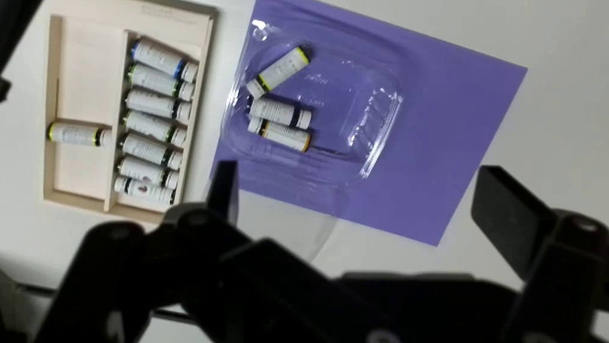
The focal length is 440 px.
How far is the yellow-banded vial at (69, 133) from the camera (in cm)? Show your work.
True size ≈ 7.8 cm
Edges: (47, 131), (110, 137)
Size in pixels = √((110 − 47)² + (137 − 131)²) = 63 px
Depth = focal length × true size / size in pixels = 440 × 7.8 / 63 = 54.5 cm
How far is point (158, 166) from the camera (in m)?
0.564
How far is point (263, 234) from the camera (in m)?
0.613
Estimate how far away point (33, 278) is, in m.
0.662
